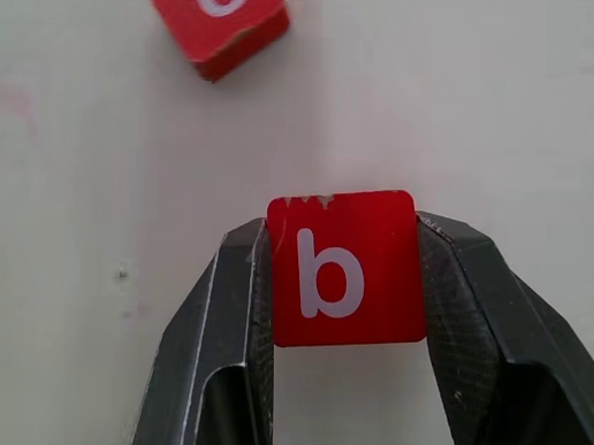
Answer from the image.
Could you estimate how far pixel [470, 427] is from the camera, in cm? 6.8 cm
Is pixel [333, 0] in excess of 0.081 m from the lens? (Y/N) Y
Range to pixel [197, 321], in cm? 6.7 cm
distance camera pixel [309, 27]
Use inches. 5.0 in
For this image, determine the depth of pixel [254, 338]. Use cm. 6.5 cm
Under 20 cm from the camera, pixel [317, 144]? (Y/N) Y
